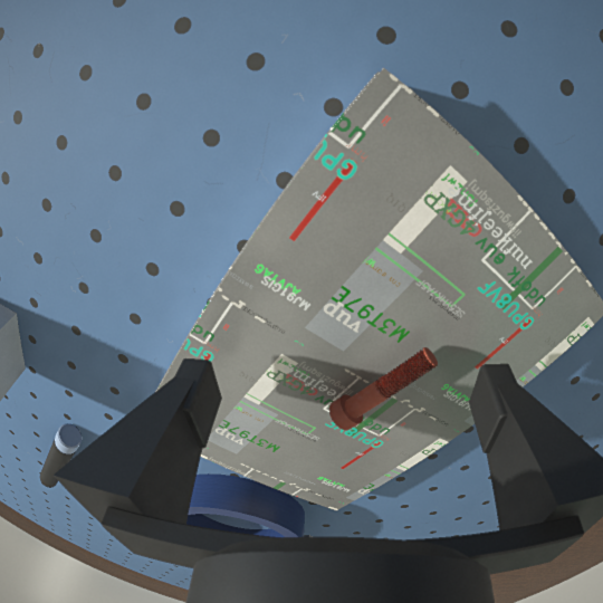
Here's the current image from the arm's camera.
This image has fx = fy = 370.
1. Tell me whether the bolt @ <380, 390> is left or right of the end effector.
right
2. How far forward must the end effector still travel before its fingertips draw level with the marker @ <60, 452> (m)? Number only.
0.007
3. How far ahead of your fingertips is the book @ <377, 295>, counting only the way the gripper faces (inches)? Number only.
0.5
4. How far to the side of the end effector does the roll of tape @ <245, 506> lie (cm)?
left: 5.7
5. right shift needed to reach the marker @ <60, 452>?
no
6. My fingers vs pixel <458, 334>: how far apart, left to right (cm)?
right: 3.9
